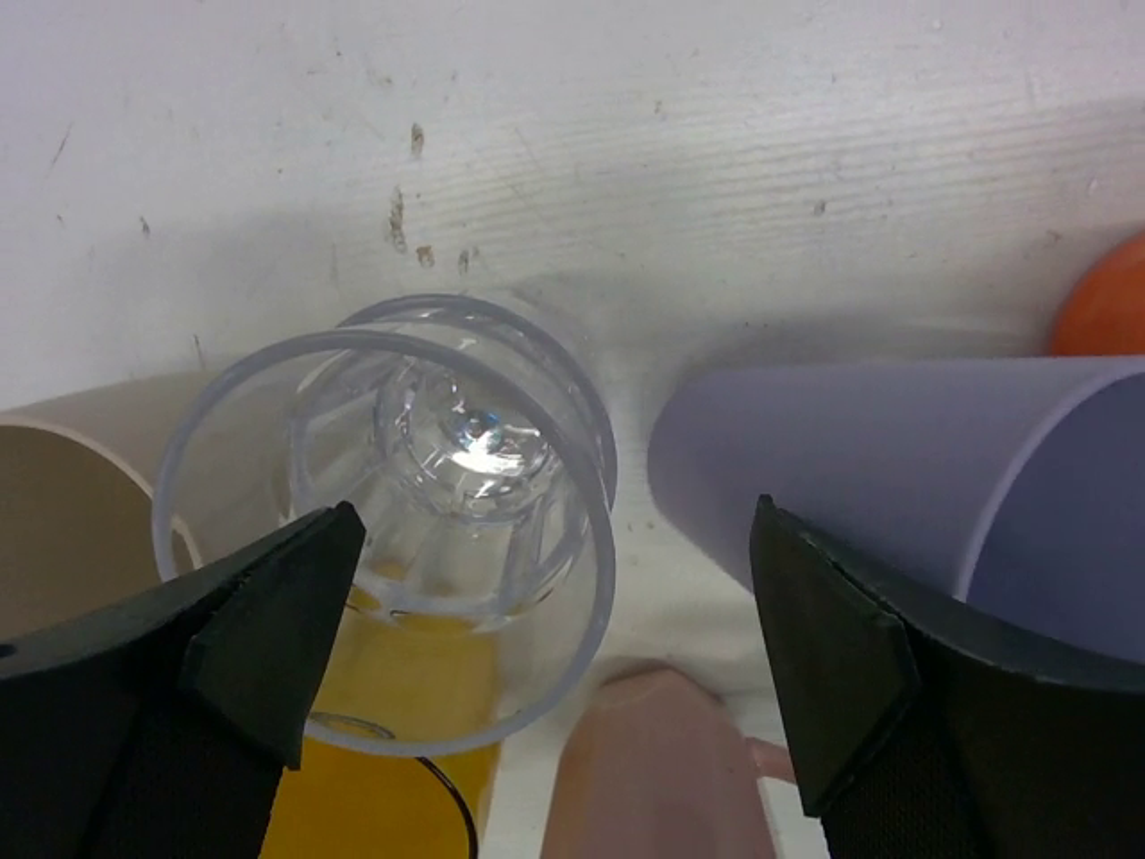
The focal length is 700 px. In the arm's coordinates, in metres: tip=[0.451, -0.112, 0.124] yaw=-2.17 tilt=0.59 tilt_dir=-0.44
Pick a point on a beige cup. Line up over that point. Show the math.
Beige cup: at (110, 442)
Where the gripper would land: (587, 426)
Gap right in the image ≈ -0.104 m
Gap up in the image ≈ 0.017 m (as if seen from straight overhead; perspective puts the point's pixel below the landing spot)
Image right, in the arm's axes = (cos(yaw), sin(yaw)) = (cos(-2.17), sin(-2.17)) = (-0.564, -0.826)
Image up, in the arm's axes = (-sin(yaw), cos(yaw)) = (0.826, -0.564)
Move = gap right × image right + gap up × image up = -0.104 × (-0.564, -0.826) + 0.017 × (0.826, -0.564) = (0.073, 0.076) m
New position = tip + move = (0.451, -0.112) + (0.073, 0.076) = (0.524, -0.036) m
Distance to move = √(0.073² + 0.076²) = 0.105 m
Already lined up (within 0.02 m)? 0.105 ≥ 0.02, so no
